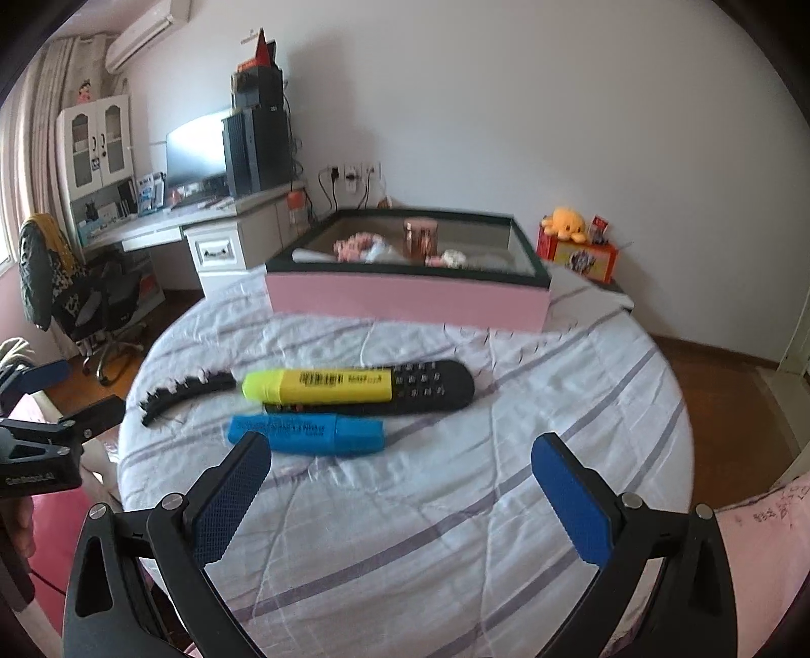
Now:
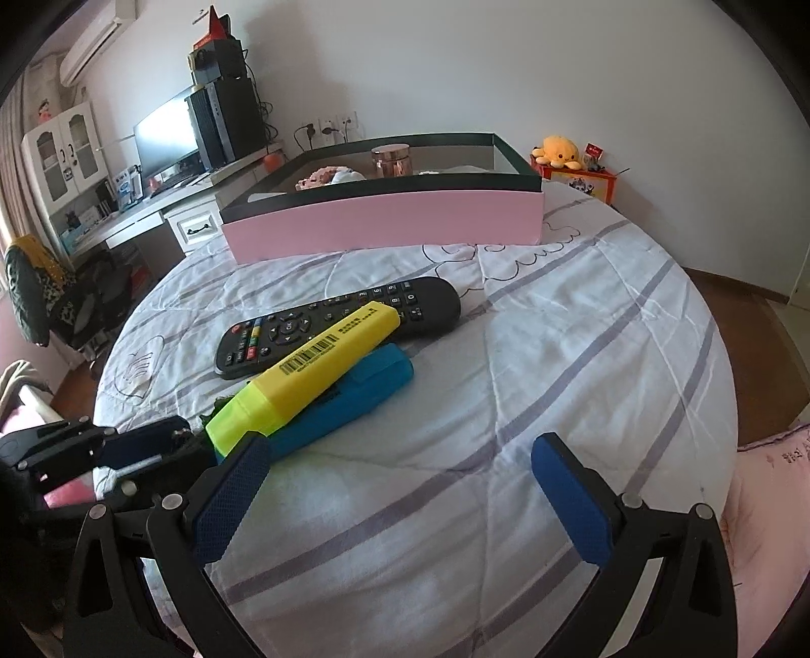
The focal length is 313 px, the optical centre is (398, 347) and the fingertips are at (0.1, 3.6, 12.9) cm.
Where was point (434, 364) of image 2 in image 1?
[451, 432]
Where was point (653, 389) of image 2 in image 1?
[618, 460]
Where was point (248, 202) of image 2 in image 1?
[294, 260]
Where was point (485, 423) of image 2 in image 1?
[488, 479]
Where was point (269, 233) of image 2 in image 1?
[308, 291]
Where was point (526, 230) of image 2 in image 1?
[532, 319]
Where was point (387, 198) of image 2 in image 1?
[419, 281]
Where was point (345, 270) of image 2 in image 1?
[378, 339]
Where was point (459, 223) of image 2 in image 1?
[477, 310]
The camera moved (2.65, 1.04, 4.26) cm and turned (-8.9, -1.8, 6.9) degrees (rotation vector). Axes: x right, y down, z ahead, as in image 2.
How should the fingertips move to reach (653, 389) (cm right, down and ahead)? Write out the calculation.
Match in image 1: (618, 460)
Lens distortion: too large to triangulate
Estimated depth: about 11.7 cm
Right of the camera: about 12.8 cm
Down from the camera: about 2.1 cm
Offset = (right, down, depth) - fingertips = (12.8, 2.1, 11.7) - (0.1, 3.6, 12.9) = (12.7, -1.5, -1.2) cm
Would closing now pinch that exact spot? no
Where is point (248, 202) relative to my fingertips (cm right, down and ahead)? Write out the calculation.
Match in image 1: (294, 260)
Lens distortion: too large to triangulate
Estimated depth: about 23.9 cm
Right of the camera: about -13.7 cm
Down from the camera: about -13.1 cm
Offset = (right, down, depth) - fingertips = (-13.7, -13.1, 23.9) - (0.1, 3.6, 12.9) = (-13.8, -16.7, 11.0) cm
Would closing now pinch that exact spot? no
